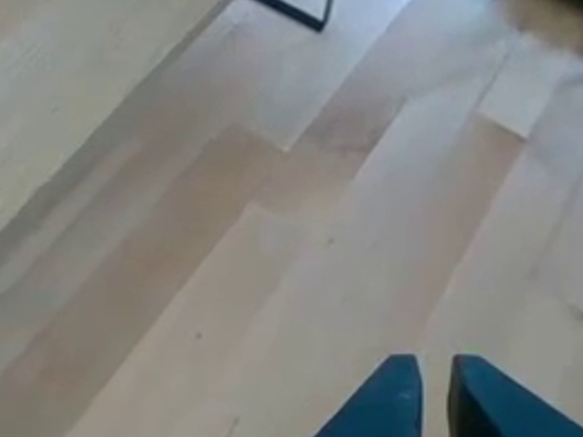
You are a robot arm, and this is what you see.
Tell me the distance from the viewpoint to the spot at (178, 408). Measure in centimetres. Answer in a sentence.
The spot at (178, 408) sits about 40.8 cm away.
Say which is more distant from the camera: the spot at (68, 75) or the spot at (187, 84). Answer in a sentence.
That would be the spot at (187, 84).
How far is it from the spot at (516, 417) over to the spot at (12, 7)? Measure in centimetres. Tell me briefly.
Roughly 33.2 cm.
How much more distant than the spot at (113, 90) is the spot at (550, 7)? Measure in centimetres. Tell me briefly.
Something like 30.3 cm.
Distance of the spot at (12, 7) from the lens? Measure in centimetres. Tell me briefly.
About 35.0 cm from the camera.
